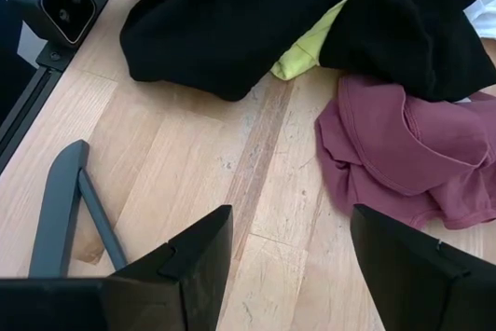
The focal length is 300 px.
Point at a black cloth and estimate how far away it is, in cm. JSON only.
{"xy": [402, 37], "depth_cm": 21.0}
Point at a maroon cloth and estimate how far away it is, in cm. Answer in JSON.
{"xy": [424, 159], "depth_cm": 19.5}
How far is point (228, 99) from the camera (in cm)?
24.8
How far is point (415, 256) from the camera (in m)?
0.068
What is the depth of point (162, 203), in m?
0.225
